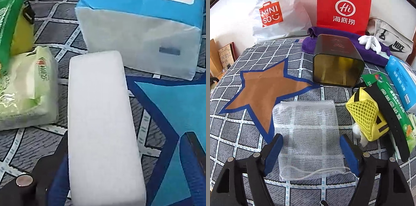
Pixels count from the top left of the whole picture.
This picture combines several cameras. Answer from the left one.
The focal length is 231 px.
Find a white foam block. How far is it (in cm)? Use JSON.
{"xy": [100, 125], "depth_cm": 10.3}
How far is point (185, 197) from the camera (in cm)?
11.5
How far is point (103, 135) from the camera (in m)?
0.101
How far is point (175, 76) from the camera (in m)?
0.178
